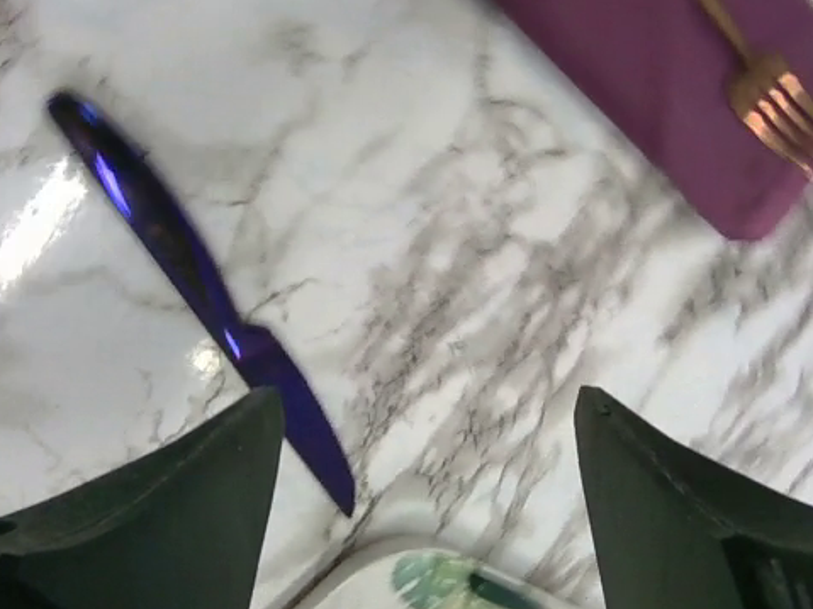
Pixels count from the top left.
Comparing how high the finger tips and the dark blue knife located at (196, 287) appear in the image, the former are lower.
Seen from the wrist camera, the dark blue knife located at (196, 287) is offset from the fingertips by 0.081 m to the left.
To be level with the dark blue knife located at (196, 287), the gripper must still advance 0.072 m.
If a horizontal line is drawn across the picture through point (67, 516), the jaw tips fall above it.
